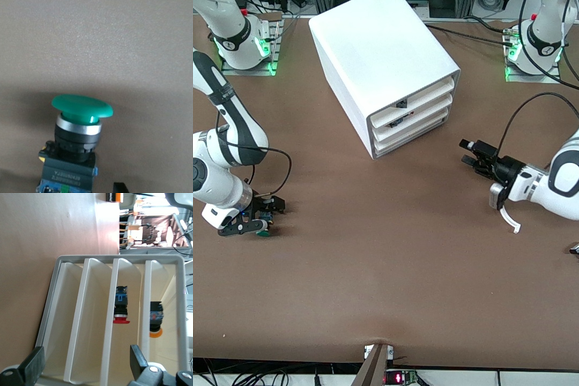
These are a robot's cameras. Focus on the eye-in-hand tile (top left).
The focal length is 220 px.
Robot: what's my move to the button at (73,152) in my own frame, on all axes, in inches? Reply in plain English. -> It's 0.6 inches right, 1.4 inches up and 0.9 inches back.
